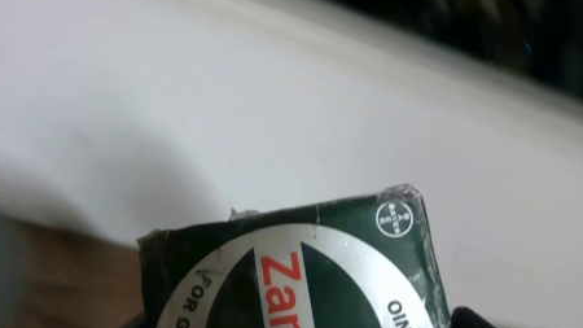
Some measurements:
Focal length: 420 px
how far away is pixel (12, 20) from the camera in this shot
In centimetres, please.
37.8
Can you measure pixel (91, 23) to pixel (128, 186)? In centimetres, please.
19.1
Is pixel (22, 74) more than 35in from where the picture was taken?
No
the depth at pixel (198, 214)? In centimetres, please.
52.3
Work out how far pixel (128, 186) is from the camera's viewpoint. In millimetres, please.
496
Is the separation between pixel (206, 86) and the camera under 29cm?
No
